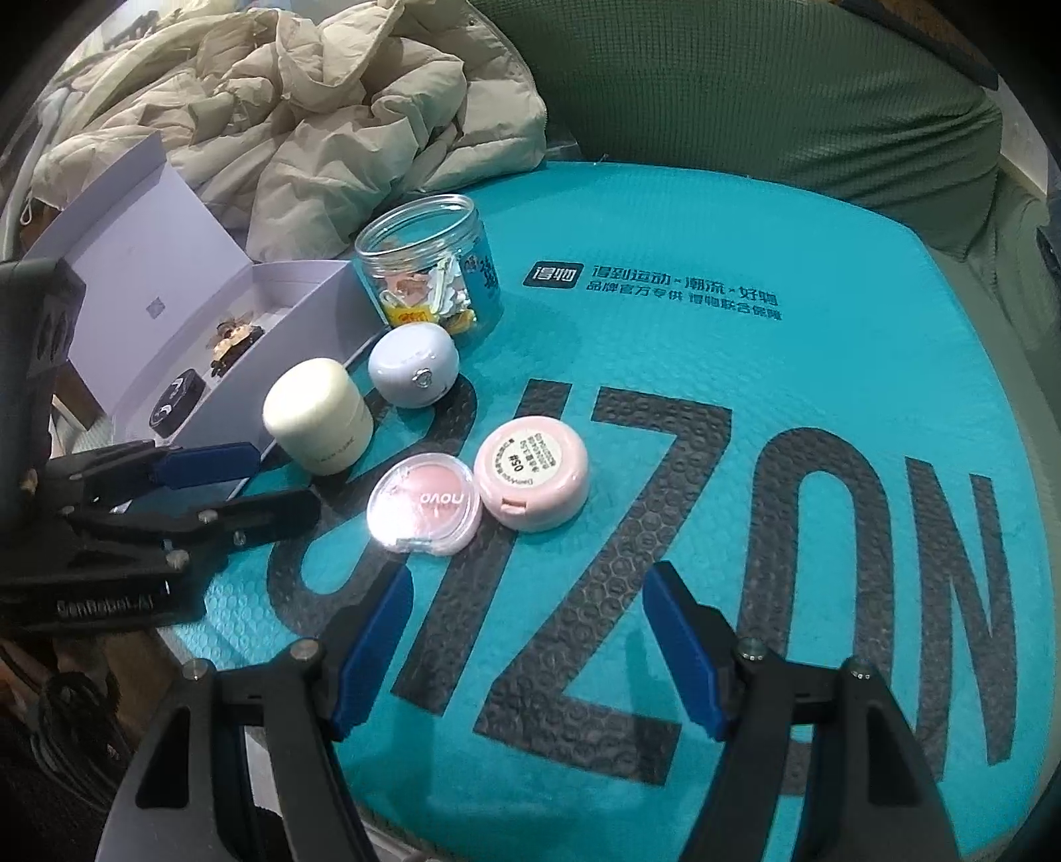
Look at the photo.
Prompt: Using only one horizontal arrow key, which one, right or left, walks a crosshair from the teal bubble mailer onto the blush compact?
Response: Left

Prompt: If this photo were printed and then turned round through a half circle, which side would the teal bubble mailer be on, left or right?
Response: Left

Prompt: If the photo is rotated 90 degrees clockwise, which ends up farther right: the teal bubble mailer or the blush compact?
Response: The teal bubble mailer

